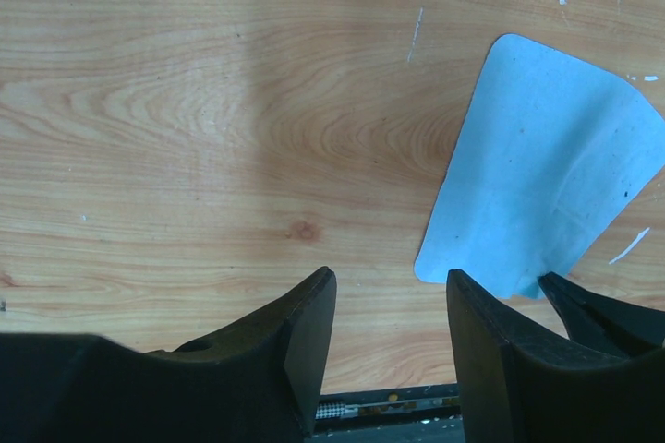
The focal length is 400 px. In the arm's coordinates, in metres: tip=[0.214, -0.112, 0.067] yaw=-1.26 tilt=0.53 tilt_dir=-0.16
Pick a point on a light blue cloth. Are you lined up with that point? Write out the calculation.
Light blue cloth: pixel (566, 142)
Spot straight below the gripper: (362, 215)
Offset right in the picture ≈ 0.112 m
Offset up in the picture ≈ 0.033 m
Picture right, in the arm's axes = (cos(yaw), sin(yaw)) = (cos(-1.26), sin(-1.26)) = (0.306, -0.952)
Picture up, in the arm's axes = (-sin(yaw), cos(yaw)) = (0.952, 0.306)
Move = offset right × picture right + offset up × picture up = 0.112 × (0.306, -0.952) + 0.033 × (0.952, 0.306) = (0.066, -0.097) m
Target = tip + move = (0.214, -0.112) + (0.066, -0.097) = (0.280, -0.209) m
Distance to move = √(0.066² + (-0.097)²) = 0.117 m
Lined up (within 0.02 m)? 0.117 ≥ 0.02, so no
